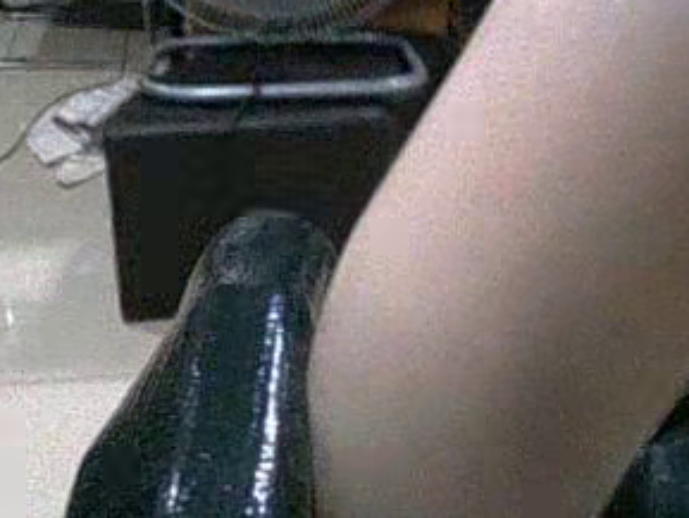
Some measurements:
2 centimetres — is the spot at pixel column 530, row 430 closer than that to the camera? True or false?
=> False.
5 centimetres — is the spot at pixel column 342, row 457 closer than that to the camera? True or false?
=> False.
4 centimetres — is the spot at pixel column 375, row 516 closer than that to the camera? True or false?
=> False.
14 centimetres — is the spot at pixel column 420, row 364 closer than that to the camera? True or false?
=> True.
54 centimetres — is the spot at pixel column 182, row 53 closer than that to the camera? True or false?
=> False.
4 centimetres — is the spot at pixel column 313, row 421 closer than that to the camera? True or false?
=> False.
